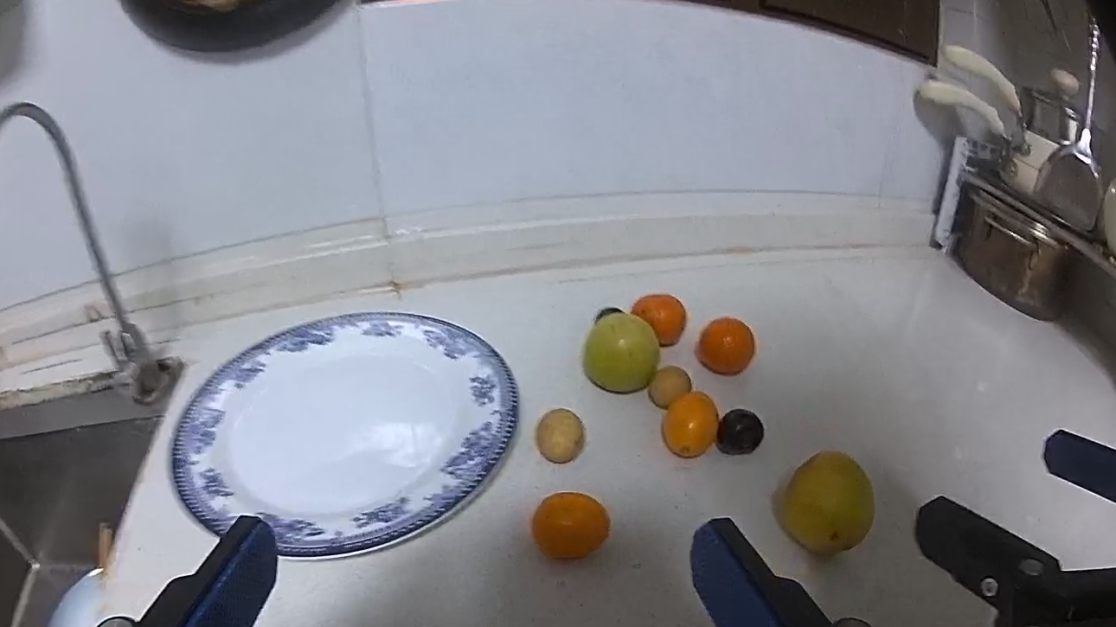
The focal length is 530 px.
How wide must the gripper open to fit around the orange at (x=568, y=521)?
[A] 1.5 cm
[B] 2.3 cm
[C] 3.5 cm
C
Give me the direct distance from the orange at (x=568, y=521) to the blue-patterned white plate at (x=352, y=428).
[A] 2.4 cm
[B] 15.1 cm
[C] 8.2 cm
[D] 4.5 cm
B
